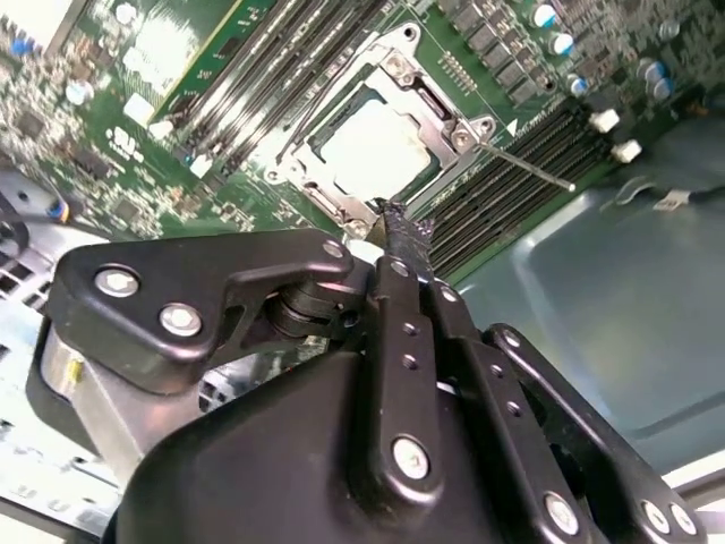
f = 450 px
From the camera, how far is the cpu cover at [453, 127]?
21.5 centimetres
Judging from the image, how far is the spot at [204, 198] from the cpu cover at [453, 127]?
13.5 centimetres
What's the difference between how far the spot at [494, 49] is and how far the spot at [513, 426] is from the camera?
11.5 centimetres
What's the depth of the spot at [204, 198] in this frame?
24.1 centimetres
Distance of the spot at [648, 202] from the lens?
20.2 centimetres
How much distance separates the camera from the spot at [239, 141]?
22.0 centimetres
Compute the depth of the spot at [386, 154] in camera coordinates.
21.8 centimetres
